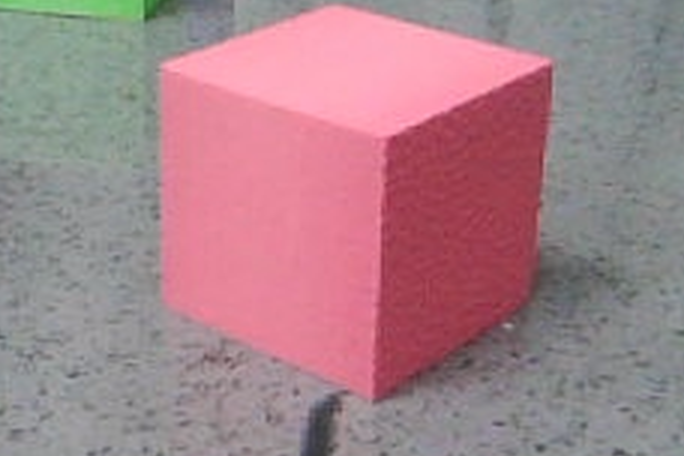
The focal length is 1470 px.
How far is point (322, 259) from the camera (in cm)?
30.0
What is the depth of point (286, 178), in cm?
30.0
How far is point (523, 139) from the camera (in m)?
0.32
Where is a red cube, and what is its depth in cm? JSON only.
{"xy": [352, 196], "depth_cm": 28.9}
